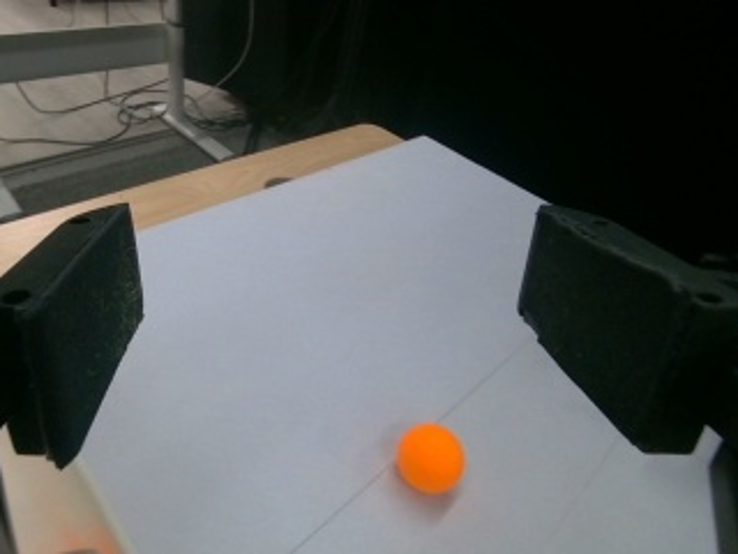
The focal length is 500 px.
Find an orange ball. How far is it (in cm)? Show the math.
Location: (430, 462)
Endpoints: (407, 481), (453, 436)
Size in pixels = sqrt((453 - 407)^2 + (481 - 436)^2) = 64 px
Real size: about 3.8 cm
Depth = focal length * real size / size in pixels = 500 * 3.8 / 64 = 29.7 cm
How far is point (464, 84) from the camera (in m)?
1.419
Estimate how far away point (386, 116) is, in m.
1.694
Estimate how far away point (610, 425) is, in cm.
37.3
